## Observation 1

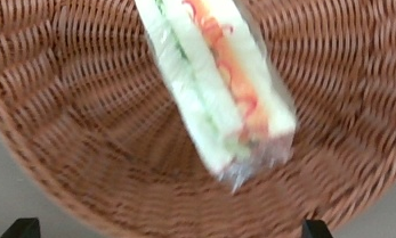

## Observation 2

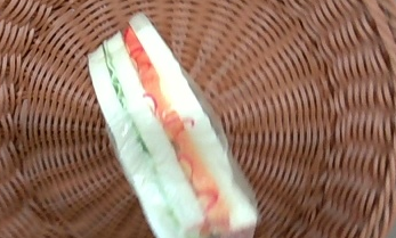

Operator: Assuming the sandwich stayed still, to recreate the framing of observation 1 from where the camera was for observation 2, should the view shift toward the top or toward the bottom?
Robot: toward the bottom
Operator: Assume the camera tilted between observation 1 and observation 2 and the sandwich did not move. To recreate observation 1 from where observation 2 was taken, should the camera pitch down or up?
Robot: down
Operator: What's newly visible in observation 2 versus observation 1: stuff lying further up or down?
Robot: up
